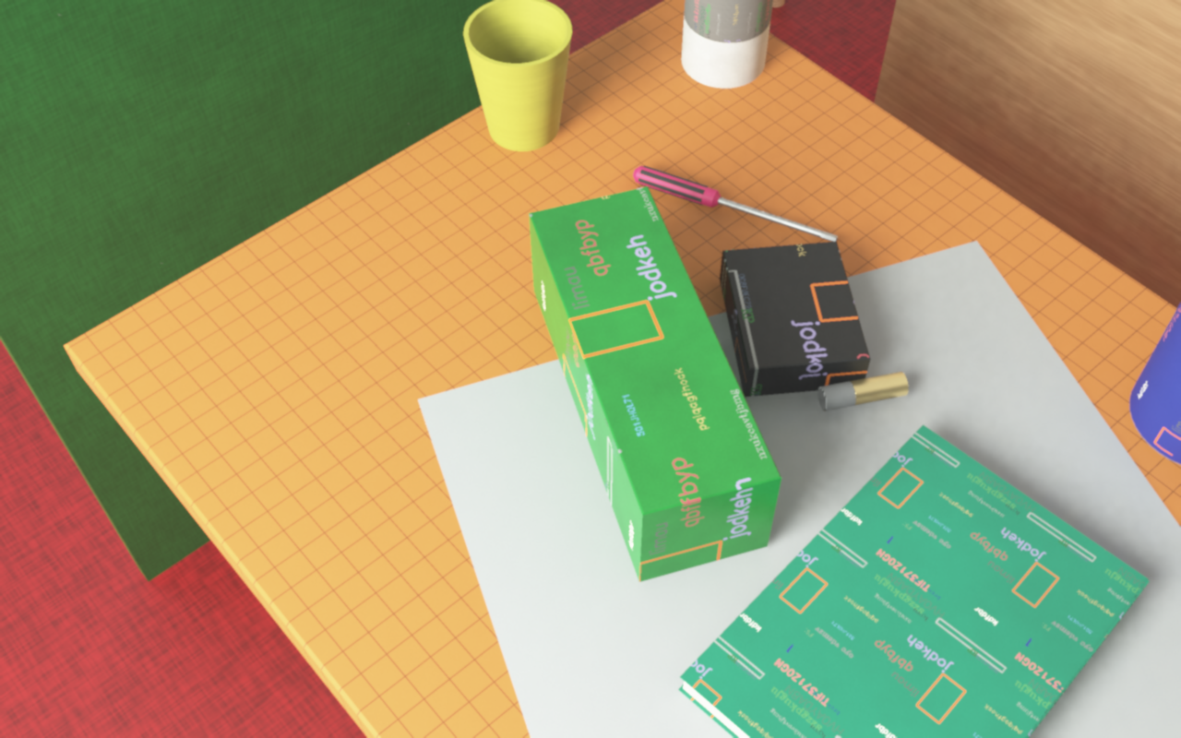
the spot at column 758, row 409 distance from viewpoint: 757 mm
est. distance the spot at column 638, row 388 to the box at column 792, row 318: 130 mm
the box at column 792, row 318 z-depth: 761 mm
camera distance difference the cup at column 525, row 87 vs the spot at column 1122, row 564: 154 mm
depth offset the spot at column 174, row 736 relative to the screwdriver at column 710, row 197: 459 mm
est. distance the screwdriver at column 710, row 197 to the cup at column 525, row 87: 138 mm
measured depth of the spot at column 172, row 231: 1116 mm
